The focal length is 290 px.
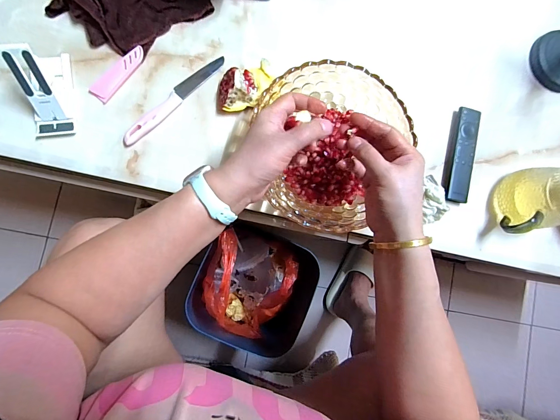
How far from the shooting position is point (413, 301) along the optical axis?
31.0 cm

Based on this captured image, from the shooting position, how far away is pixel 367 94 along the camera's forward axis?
0.426 meters

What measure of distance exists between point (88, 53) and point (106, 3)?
74mm

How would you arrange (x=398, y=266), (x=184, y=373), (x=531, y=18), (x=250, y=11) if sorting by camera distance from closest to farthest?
(x=184, y=373) < (x=398, y=266) < (x=250, y=11) < (x=531, y=18)

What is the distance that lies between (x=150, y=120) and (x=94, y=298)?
0.862 feet

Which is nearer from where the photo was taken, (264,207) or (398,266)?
(398,266)

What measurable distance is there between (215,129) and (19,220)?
29.37 inches

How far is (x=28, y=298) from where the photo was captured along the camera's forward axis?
0.252 meters

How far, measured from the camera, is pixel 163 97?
0.437 m

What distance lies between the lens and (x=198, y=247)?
0.315m

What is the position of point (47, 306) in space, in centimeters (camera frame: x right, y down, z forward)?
(-19.9, 8.2, 24.8)

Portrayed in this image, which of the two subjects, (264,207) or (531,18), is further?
(531,18)

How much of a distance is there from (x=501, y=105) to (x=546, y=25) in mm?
176

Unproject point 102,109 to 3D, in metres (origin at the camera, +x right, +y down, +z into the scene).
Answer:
(-0.259, -0.148, 0.426)

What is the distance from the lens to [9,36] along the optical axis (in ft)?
1.375

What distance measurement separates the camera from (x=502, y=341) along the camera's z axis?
3.343ft

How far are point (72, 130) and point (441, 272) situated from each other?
1.028m

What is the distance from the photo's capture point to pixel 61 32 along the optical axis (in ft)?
1.402

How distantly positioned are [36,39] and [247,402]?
0.557 metres

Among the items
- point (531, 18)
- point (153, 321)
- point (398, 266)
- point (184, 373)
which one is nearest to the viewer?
point (184, 373)

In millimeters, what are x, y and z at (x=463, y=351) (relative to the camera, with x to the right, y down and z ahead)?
(697, 537, 1104)

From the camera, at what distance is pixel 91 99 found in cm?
42.5

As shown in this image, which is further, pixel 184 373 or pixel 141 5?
pixel 141 5
